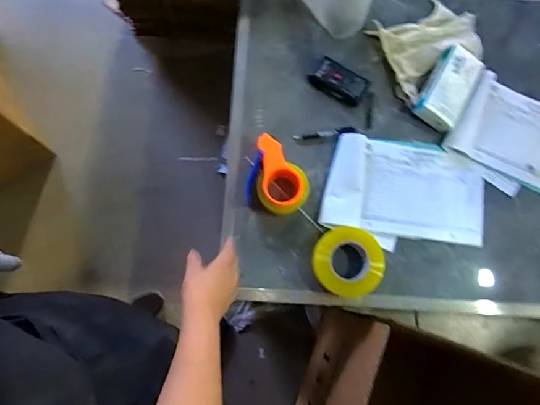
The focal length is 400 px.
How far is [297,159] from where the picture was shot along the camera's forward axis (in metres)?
0.90

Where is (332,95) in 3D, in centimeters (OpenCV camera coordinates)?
(14.4, -24.6, 91.4)

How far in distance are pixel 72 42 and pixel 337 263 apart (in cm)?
131.0

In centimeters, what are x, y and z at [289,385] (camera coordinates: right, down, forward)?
(5.7, 54.1, 117.6)

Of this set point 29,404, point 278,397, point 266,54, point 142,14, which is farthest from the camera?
point 142,14

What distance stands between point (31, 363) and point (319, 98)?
2.630ft

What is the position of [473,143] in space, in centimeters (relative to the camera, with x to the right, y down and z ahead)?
(46.2, -13.4, 90.3)

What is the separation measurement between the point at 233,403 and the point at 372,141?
856mm

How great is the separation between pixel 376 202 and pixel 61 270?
1053 millimetres

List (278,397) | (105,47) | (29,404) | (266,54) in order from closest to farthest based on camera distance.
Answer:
(29,404) → (266,54) → (278,397) → (105,47)

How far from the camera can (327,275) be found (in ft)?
2.64

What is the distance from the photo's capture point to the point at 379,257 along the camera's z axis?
31.77 inches

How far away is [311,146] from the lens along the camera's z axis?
897 mm

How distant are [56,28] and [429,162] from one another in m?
1.38

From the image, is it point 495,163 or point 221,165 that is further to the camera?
point 221,165

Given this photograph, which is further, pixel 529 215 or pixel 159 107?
pixel 159 107

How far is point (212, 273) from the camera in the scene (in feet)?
1.80

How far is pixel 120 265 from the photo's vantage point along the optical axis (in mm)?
1348

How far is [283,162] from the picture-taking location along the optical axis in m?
0.83

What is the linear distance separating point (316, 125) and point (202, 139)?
587 mm

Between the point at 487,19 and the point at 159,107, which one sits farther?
the point at 159,107

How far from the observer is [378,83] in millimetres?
938

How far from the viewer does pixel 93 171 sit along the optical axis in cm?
134.9
